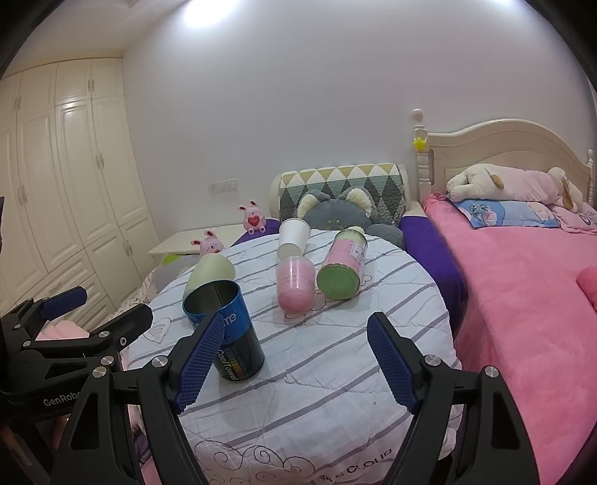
Check which of the striped white cloth and the pink cup near (x=295, y=271) is farther from the camera.
The pink cup is further away.
Check which of the blue metal cup near (x=239, y=357) and the white paper cup near (x=295, y=231) is farther from the camera.
The white paper cup is further away.
Tell me the actual length of the pink cup near (x=295, y=271). Answer in m.
0.084 m or so.
Find the true width of the pink cup near (x=295, y=271). Answer in m.
Approximately 0.055 m.
How much distance lies between the striped white cloth near (x=318, y=416) and the pink cup near (x=295, y=271), point to point in m?
That's roughly 0.203 m.
